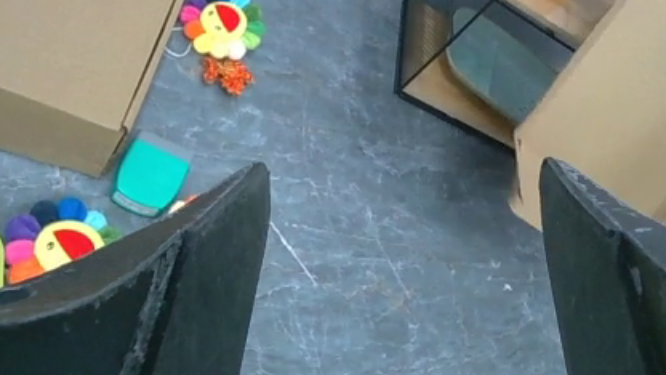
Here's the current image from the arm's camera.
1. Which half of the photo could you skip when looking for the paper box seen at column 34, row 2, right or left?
right
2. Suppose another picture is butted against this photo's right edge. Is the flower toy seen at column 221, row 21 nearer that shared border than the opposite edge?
no
